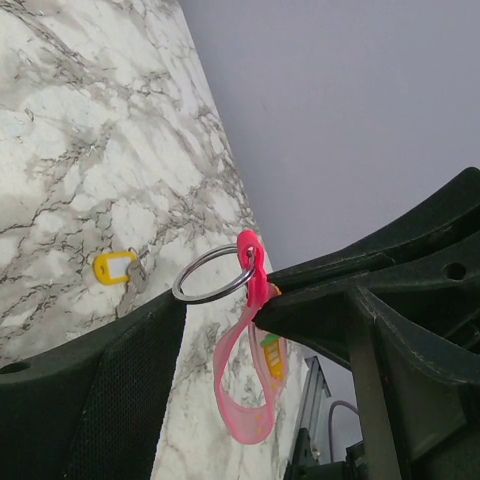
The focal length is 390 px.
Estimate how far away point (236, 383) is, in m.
0.424
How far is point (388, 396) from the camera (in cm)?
9.0
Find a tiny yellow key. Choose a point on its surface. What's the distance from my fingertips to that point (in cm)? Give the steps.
Where the fingertips would meet: at (263, 294), depth ≈ 14.9 cm
Tiny yellow key: at (109, 265), depth ≈ 27.7 cm
Ahead = object depth − fingertip depth = 27.7 − 14.9 = 12.8 cm
Right of the fingertips ≈ -11.6 cm
Down from the fingertips ≈ -0.4 cm
Total distance = √(ahead² + right² + down²) = √(12.8² + (-11.6)² + (-0.4)²) = 17.3 cm
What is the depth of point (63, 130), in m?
0.276
